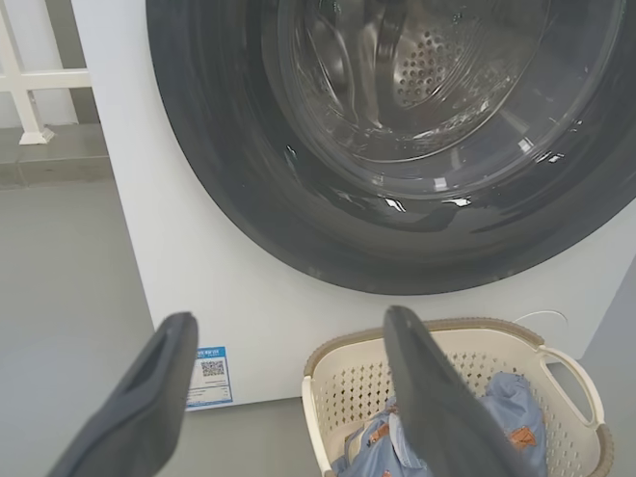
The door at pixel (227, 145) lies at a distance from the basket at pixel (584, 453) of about forty-four centimetres.
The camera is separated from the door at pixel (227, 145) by thirty-eight centimetres.
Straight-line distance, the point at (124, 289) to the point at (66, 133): fifty-three centimetres.
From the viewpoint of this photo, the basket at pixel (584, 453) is forty-six centimetres away.
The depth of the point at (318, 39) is forty centimetres.
